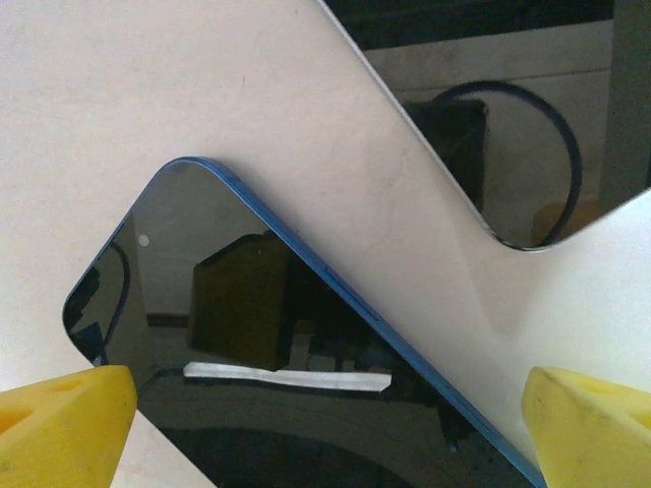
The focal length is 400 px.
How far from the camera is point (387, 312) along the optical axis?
4.06 inches

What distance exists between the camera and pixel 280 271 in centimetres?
9.8

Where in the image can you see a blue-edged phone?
(255,337)

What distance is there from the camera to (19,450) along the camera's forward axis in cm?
6.2

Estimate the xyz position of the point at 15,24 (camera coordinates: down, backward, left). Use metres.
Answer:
(-0.061, -0.111, 0.086)

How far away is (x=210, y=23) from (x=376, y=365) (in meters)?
0.09

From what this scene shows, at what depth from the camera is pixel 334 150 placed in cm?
9.8

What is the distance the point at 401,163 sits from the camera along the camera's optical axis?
95mm

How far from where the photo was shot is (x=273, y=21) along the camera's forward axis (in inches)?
3.76

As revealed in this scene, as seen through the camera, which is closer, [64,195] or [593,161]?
[593,161]

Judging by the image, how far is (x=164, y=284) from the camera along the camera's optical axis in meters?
0.11

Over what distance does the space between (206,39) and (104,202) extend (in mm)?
55

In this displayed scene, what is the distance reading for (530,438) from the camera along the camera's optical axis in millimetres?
101

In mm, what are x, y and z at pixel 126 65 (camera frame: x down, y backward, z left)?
(-48, -106, 53)

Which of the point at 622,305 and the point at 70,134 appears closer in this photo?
the point at 622,305

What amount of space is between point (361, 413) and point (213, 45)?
0.329 feet

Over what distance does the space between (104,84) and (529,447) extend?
14.8 centimetres
